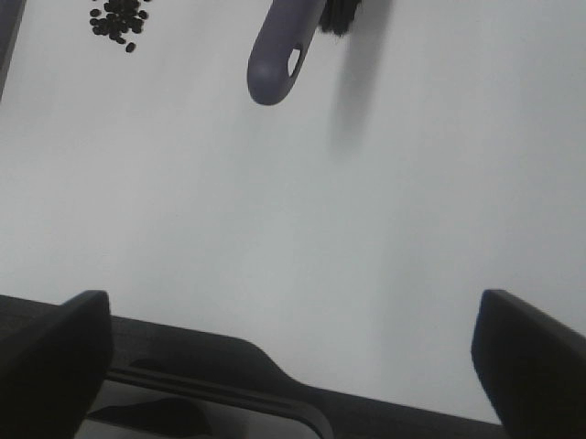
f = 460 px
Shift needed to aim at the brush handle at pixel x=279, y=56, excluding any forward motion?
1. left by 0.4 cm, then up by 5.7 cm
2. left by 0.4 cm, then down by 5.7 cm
1

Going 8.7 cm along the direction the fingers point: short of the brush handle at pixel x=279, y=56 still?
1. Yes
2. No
1

